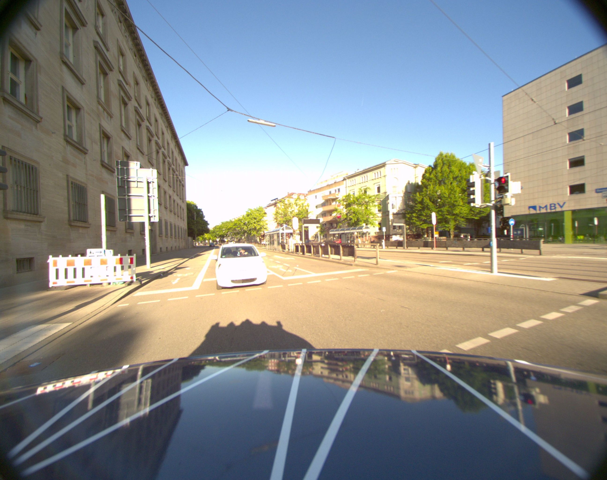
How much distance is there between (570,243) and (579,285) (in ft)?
93.9

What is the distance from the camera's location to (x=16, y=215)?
7.58m

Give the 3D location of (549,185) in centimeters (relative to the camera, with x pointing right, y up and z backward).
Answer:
(3272, 759, -2850)

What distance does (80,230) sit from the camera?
11181mm

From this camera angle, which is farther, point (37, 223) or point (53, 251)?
point (53, 251)

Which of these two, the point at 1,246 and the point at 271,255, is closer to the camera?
the point at 1,246

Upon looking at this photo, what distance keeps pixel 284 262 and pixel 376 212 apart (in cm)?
3418

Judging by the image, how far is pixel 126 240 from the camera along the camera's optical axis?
55.0 feet

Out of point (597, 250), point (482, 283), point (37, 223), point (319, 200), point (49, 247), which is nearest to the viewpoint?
point (482, 283)

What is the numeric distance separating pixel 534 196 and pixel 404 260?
30.7 metres

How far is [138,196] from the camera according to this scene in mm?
12717

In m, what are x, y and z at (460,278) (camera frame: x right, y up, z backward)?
(5.46, -1.26, -7.44)

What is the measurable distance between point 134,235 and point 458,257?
25.8 m

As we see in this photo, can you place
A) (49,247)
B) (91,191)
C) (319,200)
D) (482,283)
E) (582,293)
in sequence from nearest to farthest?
(582,293) → (482,283) → (49,247) → (91,191) → (319,200)

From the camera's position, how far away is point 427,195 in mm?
33701

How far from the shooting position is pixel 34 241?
8.40m

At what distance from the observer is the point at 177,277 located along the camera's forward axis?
417 inches

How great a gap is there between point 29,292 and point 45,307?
2.69m

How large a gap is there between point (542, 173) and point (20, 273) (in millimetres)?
49004

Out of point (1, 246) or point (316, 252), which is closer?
point (1, 246)

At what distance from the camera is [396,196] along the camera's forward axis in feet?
134

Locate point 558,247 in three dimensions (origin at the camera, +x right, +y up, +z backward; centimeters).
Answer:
(2507, -50, -2105)

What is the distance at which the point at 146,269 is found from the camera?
12.6m
